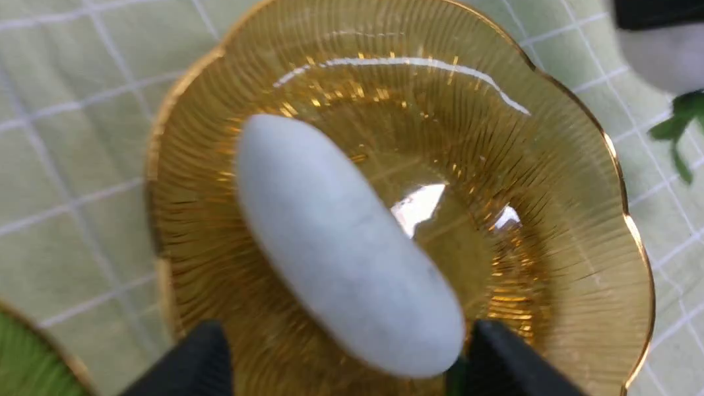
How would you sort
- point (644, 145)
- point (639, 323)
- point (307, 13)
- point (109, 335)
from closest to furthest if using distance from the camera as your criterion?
point (109, 335)
point (307, 13)
point (639, 323)
point (644, 145)

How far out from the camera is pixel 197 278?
0.763 feet

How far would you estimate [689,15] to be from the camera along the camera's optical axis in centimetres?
28.2

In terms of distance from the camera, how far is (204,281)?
0.236 metres

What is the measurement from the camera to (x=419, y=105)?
1.052 ft

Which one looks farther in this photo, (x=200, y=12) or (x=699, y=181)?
(x=699, y=181)

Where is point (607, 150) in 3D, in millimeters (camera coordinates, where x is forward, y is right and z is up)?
(327, 138, 25)

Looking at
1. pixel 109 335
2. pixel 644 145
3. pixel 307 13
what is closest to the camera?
pixel 109 335

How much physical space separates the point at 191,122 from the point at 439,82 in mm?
142

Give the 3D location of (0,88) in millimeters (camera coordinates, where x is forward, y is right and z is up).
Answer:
(240, -142, 44)

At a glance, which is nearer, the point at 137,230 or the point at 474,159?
the point at 137,230

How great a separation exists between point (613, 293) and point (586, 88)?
0.149m

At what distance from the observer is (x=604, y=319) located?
309mm

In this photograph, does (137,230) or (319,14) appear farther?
(319,14)

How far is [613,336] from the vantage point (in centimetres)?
30.4

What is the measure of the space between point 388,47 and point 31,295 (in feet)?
0.640

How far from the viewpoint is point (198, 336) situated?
103 mm

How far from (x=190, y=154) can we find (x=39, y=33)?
0.285ft

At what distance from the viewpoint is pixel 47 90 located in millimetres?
248

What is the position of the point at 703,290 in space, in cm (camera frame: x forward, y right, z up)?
(38.7, 22.5, -5.9)

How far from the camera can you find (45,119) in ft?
0.802

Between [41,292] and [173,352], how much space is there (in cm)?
15.8

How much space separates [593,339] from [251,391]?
0.581 feet
